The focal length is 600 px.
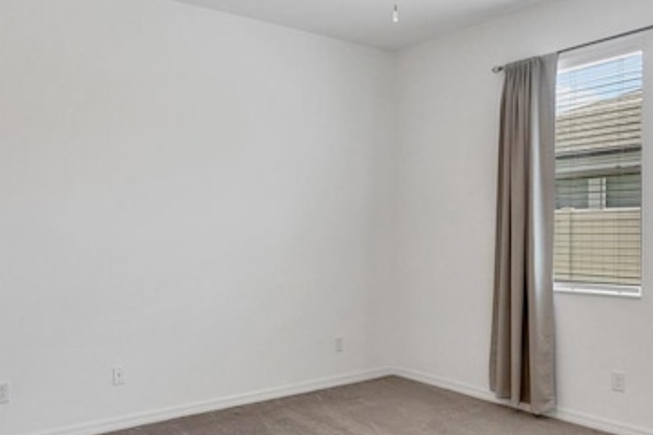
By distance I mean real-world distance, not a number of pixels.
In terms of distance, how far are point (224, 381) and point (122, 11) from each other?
2.48 meters

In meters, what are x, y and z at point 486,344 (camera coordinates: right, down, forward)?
(1.15, 0.92, 4.31)

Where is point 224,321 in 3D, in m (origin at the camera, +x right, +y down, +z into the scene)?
(-0.70, 0.72, 4.12)

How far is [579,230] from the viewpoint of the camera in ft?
12.6

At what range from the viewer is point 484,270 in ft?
14.3

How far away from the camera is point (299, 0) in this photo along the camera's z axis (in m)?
3.96

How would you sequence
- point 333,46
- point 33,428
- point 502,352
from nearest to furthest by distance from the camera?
point 33,428 → point 502,352 → point 333,46

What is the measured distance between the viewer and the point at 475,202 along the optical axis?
4.42m

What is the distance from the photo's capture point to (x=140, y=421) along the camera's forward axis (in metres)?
3.69

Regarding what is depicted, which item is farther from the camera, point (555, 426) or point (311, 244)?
point (311, 244)

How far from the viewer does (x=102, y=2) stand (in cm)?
365

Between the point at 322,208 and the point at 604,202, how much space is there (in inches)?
78.1

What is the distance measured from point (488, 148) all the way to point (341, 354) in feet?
6.36

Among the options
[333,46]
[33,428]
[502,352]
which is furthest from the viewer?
[333,46]

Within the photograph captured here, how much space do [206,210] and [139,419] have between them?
141 centimetres

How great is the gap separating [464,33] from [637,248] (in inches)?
78.4

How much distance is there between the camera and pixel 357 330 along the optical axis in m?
4.87

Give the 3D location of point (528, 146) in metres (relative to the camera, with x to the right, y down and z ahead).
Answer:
(1.30, -0.46, 3.93)

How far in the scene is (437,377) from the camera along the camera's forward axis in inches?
183

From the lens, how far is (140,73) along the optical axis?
12.5 ft

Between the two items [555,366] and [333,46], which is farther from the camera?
[333,46]

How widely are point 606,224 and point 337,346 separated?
2.16m

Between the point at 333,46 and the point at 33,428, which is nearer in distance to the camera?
the point at 33,428
